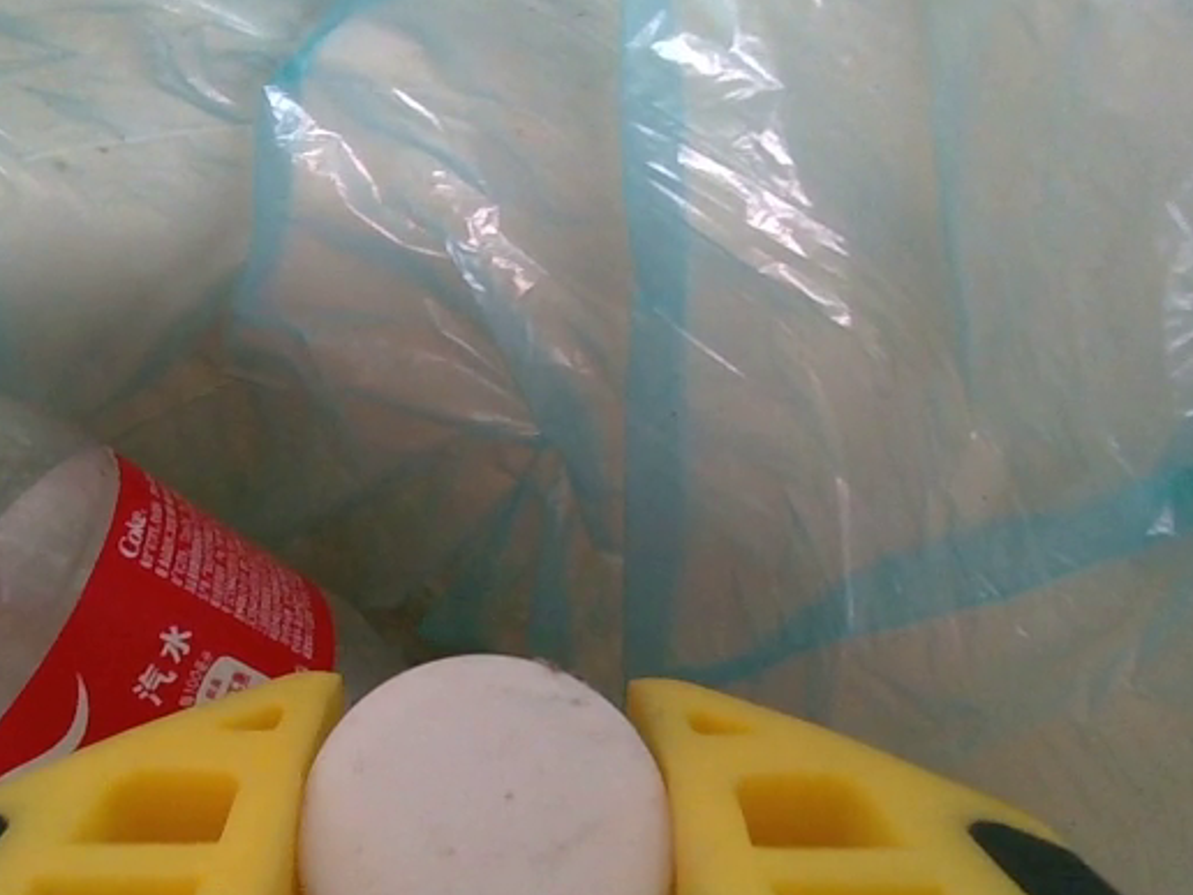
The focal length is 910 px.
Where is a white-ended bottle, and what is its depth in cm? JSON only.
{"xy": [484, 847], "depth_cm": 6.5}
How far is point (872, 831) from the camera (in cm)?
6.6
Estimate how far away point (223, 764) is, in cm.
7.2
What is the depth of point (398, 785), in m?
0.068
